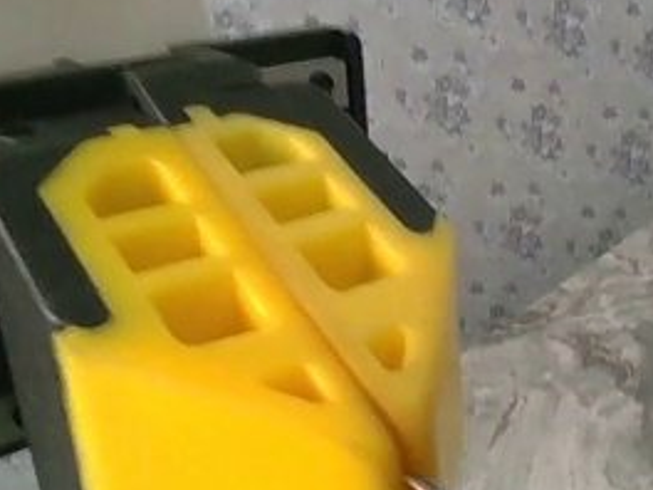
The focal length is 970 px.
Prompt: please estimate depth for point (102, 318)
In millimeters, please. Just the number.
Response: 107

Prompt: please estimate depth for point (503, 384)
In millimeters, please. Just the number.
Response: 696

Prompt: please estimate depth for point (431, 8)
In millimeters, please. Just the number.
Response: 742

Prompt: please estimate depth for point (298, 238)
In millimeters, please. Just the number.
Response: 120

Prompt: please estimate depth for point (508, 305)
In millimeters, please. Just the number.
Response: 824

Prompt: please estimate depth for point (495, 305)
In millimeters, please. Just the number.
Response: 821

